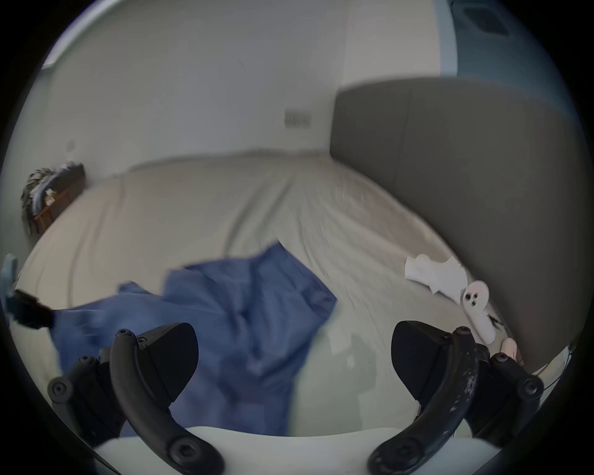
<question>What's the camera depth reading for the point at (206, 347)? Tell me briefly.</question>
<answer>About 17.5 cm from the camera.</answer>
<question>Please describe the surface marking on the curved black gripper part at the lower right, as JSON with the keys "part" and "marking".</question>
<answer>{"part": "curved black gripper part", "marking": "pale scuffs or scratches"}</answer>
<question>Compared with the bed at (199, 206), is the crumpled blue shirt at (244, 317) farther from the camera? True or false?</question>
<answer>False</answer>
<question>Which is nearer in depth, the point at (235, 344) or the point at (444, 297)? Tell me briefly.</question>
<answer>the point at (235, 344)</answer>
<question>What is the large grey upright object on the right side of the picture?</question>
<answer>A headboard</answer>
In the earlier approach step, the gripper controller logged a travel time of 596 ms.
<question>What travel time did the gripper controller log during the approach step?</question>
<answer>596 ms</answer>
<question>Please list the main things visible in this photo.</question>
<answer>Bed, headboard, blue fabric, white objects, wall outlet, basket, gripper parts</answer>
